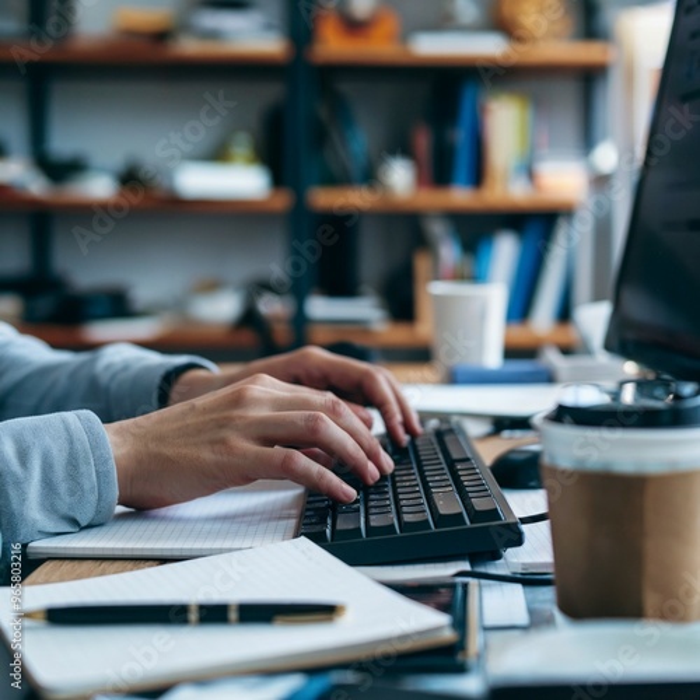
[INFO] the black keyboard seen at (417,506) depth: 929 mm
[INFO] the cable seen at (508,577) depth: 844 mm
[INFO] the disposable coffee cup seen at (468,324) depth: 1594 mm
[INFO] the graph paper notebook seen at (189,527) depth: 958 mm
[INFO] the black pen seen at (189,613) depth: 762 mm
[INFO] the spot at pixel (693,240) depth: 1076 mm
